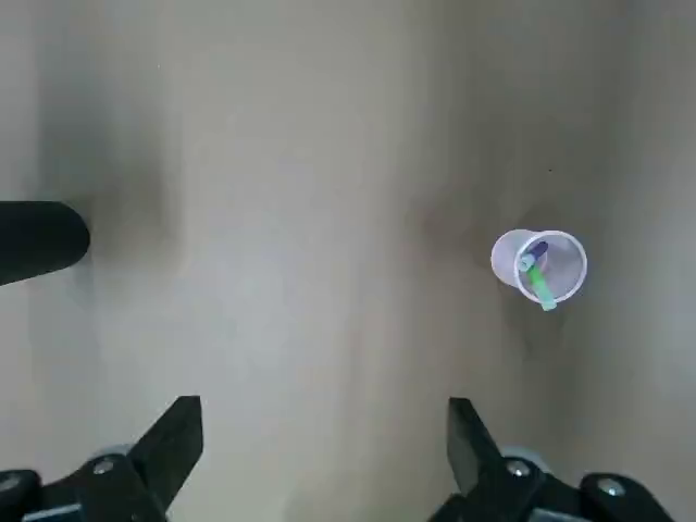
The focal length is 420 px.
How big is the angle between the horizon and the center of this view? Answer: approx. 82 deg
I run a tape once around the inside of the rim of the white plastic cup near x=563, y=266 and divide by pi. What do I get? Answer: approx. 0.080 m
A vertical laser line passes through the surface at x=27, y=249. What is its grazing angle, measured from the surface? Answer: approx. 4 deg
